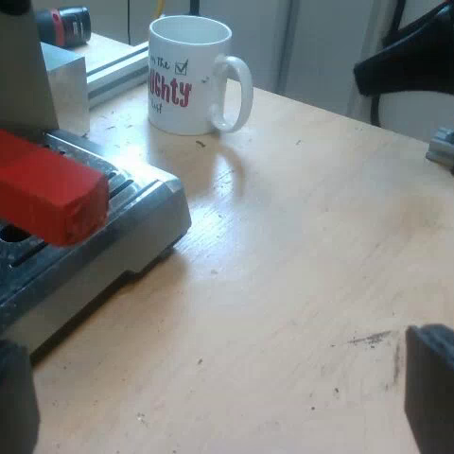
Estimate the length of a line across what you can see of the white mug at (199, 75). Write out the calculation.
Actual span ≈ 10.1 cm
Edge pixels: (149, 75), (251, 75)
Apparent span = 251 - 149 = 102 px
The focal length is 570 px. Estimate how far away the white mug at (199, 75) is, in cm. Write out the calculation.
Depth = focal length × actual span / apparent span = 570 × 10.1 / 102 = 56.4 cm
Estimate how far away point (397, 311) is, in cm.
41.0
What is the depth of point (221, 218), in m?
0.48
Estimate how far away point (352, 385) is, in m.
0.35
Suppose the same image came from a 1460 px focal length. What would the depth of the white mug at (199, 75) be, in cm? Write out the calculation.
Depth = focal length × actual span / apparent span = 1460 × 10.1 / 102 = 144.6 cm
